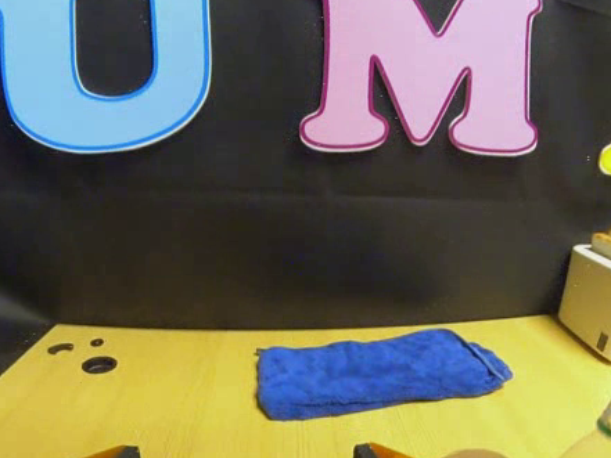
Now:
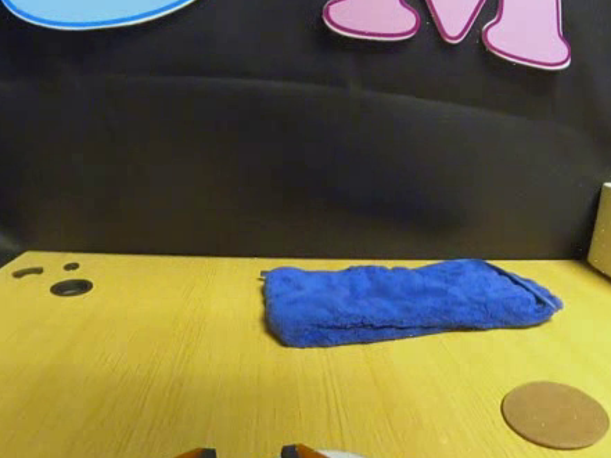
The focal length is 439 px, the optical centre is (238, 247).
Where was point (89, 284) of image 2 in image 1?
[113, 361]
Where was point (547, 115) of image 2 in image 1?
[514, 194]
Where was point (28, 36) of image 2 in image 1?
[41, 151]
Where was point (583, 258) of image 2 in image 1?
[554, 312]
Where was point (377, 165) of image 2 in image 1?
[353, 254]
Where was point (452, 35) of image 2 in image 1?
[419, 137]
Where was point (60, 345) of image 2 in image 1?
[95, 419]
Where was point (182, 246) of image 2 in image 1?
[190, 324]
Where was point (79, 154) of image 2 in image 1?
[97, 251]
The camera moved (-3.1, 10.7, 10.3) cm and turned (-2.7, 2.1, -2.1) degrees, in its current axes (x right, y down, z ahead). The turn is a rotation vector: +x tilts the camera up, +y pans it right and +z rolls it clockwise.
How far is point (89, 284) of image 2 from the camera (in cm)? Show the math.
Same point in image 1: (113, 361)
Lens distortion: too large to triangulate
Depth ~ 54.3 cm
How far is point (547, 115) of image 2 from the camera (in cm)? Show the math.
Same point in image 1: (514, 194)
Lens distortion: too large to triangulate
Depth ~ 47.2 cm
